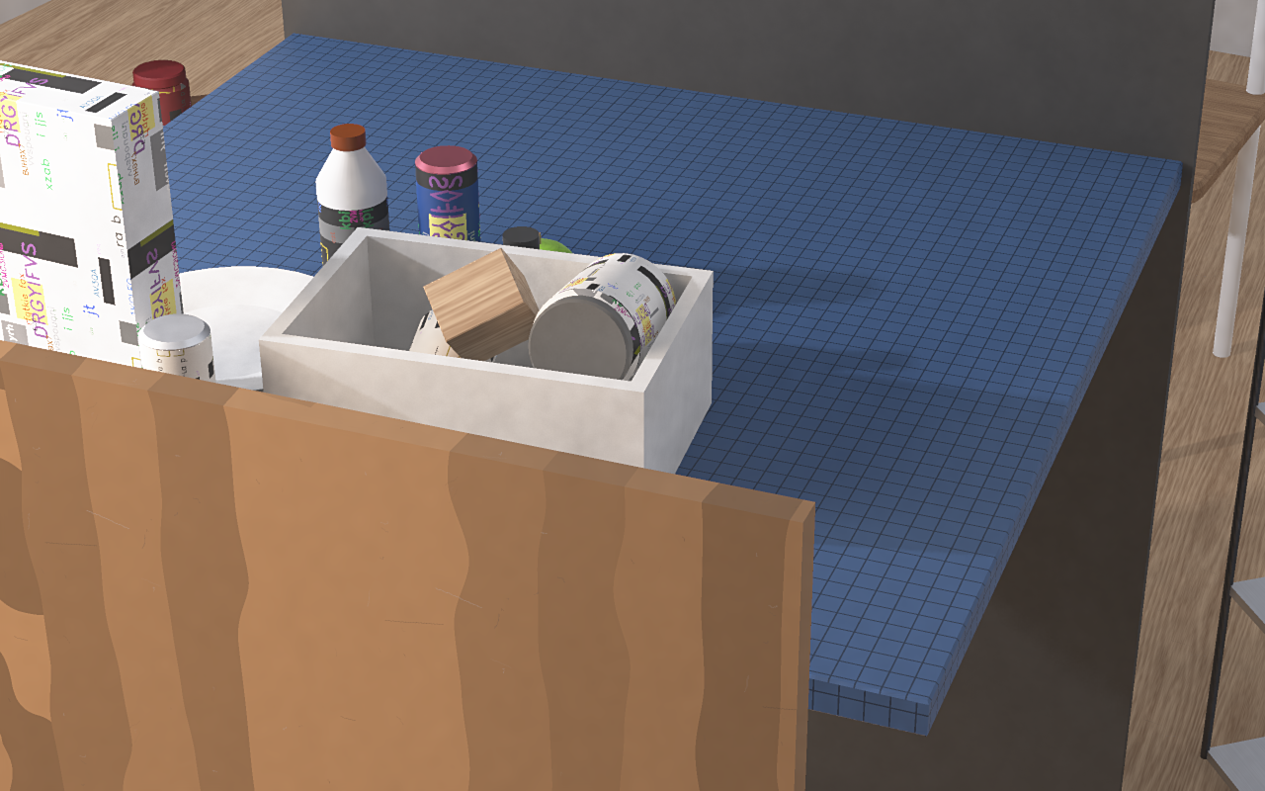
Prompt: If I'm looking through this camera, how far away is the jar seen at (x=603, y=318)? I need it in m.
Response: Roughly 1.78 m.

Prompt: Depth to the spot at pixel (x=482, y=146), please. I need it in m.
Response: Somewhere near 2.41 m.

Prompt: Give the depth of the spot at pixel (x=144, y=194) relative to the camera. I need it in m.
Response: Maybe 1.80 m.

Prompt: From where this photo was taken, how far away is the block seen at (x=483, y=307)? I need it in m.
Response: Around 1.81 m.

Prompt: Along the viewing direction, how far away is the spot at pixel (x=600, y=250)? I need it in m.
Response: That's 2.21 m.

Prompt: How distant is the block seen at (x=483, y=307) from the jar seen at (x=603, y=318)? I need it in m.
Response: That's roughly 0.10 m.

